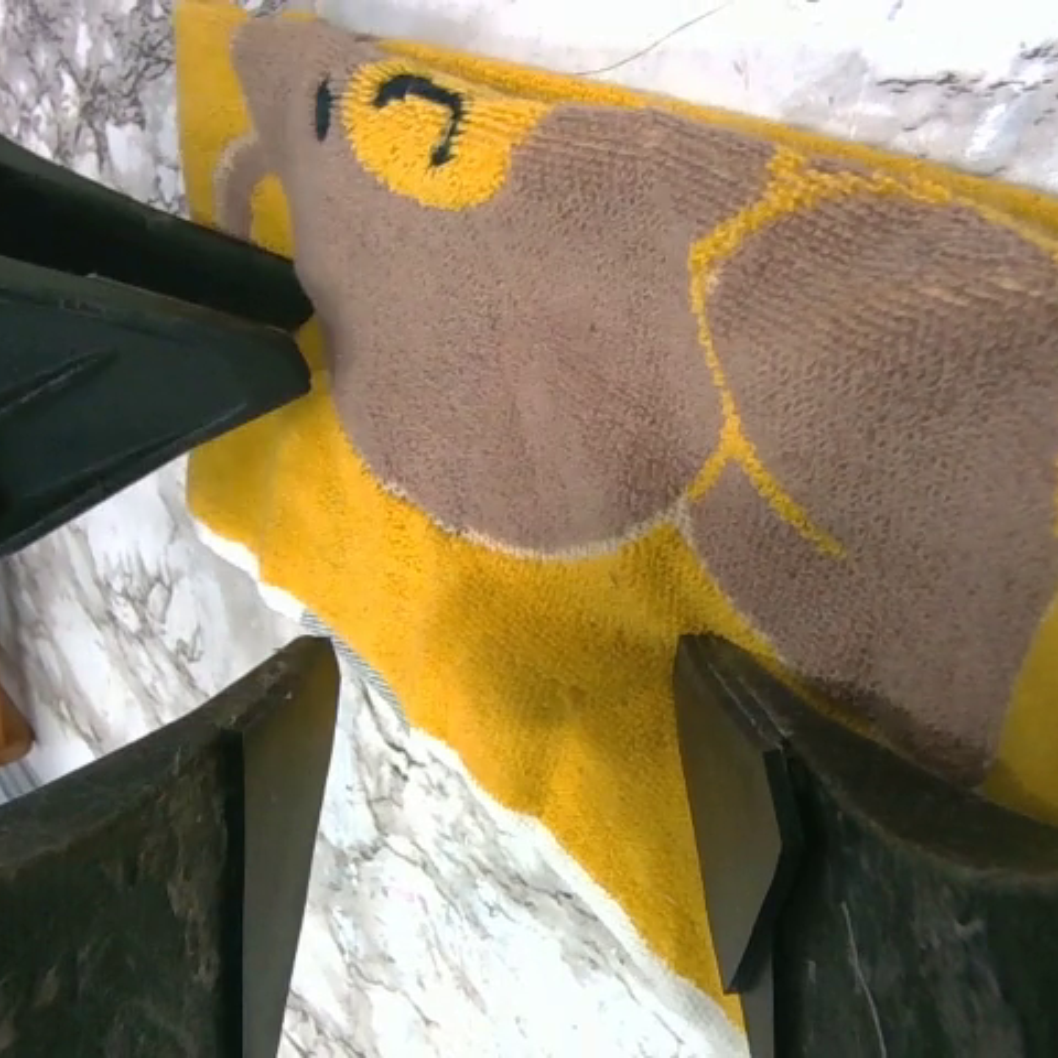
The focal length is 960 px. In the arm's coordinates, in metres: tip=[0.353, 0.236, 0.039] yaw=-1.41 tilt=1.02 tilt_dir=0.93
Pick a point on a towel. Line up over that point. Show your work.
Towel: pixel (770, 386)
Spot straight below the gripper: (586, 630)
Gap right in the image ~ 0.038 m
Gap up in the image ~ 0.042 m
Image right, in the arm's axes = (cos(yaw), sin(yaw)) = (cos(-1.41), sin(-1.41)) = (0.160, -0.987)
Image up, in the arm's axes = (-sin(yaw), cos(yaw)) = (0.987, 0.160)
Move = gap right * image right + gap up * image up = 0.038 * (0.160, -0.987) + 0.042 * (0.987, 0.160) = (0.048, -0.031) m
Goal = tip + move = (0.353, 0.236) + (0.048, -0.031) = (0.401, 0.205) m
Distance to move = sqrt(0.048**2 + (-0.031)**2) = 0.057 m
Already lined up (within 0.02 m)? 0.057 >= 0.02, so no
